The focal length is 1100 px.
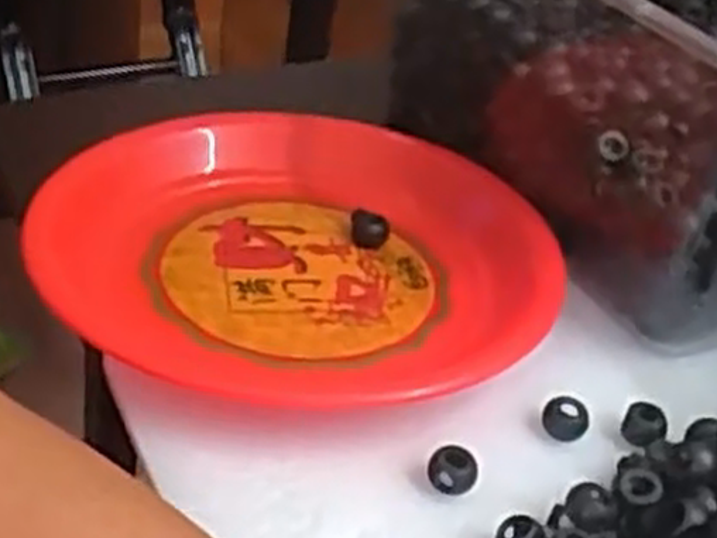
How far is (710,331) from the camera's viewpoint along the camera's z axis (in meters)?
0.50

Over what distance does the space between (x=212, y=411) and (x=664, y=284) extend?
0.20m

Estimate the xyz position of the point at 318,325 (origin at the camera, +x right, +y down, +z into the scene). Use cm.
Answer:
(-1.7, 2.4, 46.3)

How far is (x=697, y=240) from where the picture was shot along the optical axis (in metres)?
0.46

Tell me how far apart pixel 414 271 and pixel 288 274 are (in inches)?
2.31

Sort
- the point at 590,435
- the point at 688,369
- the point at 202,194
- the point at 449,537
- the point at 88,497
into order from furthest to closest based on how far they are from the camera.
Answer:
1. the point at 202,194
2. the point at 688,369
3. the point at 590,435
4. the point at 449,537
5. the point at 88,497

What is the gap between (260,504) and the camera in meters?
0.39

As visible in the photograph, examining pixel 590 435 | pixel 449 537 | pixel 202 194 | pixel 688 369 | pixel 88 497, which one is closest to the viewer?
pixel 88 497

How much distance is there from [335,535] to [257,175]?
0.23 m

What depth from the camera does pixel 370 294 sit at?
19.08 inches

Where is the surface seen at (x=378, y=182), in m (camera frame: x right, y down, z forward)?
(0.010, -0.043, 0.548)

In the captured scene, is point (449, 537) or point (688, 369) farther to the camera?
point (688, 369)

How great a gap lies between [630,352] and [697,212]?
0.07m

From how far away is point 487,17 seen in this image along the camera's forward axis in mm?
539

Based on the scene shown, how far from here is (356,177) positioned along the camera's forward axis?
1.811 ft

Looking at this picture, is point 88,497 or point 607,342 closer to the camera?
point 88,497

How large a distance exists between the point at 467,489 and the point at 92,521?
16.1cm

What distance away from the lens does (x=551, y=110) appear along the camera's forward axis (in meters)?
0.51

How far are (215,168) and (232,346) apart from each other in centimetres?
14.3

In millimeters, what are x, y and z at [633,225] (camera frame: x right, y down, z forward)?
(120, -19, 490)

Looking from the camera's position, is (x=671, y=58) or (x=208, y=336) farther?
(x=671, y=58)

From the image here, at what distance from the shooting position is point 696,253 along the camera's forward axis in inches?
18.16

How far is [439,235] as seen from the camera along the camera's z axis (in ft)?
1.71
